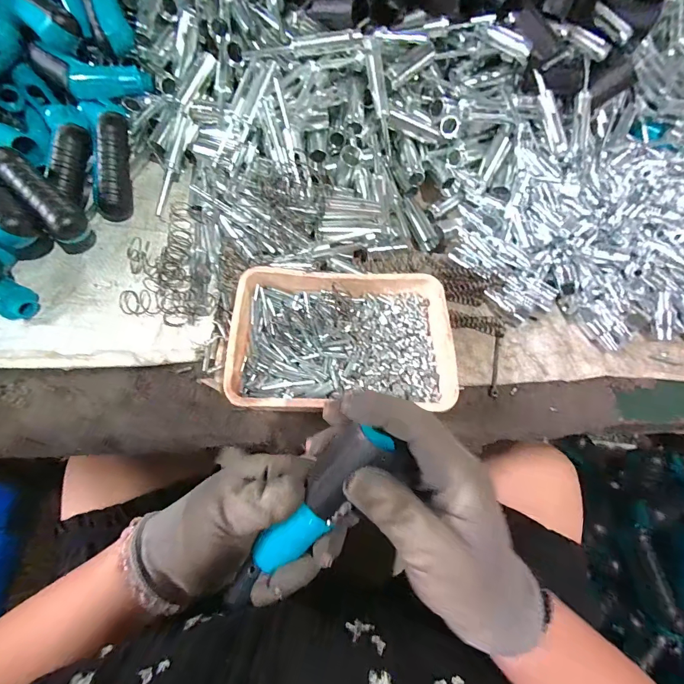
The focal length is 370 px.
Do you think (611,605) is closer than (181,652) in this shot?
No

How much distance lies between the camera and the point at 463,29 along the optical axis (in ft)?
1.458

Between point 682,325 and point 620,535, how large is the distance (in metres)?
0.318

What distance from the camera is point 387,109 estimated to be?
439 mm

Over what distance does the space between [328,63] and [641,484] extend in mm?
714

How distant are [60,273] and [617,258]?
59.3 cm

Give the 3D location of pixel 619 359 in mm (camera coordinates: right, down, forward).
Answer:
(300, 19, 400)

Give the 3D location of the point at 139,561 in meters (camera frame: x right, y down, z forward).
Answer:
(-0.134, 0.146, 0.246)

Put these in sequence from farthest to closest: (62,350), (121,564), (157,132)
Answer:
(157,132)
(62,350)
(121,564)

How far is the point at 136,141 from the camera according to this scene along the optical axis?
447 millimetres

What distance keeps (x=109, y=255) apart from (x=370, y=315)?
0.291 metres

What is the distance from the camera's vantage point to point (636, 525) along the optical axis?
1.683 ft

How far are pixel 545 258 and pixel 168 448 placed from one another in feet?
1.430

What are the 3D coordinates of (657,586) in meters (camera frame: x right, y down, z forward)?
(0.411, 0.318, 0.482)

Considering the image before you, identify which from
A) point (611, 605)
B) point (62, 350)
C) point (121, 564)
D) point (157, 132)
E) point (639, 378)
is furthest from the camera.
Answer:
point (611, 605)

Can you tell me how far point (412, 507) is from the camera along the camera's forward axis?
0.186 meters

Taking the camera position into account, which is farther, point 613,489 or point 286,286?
point 613,489

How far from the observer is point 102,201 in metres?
0.410

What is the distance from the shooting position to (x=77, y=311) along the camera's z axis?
1.214ft

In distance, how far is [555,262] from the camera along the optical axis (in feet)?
1.343

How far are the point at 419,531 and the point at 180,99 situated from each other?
518mm

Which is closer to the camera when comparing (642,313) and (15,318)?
(15,318)

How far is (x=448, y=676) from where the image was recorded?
21.4cm
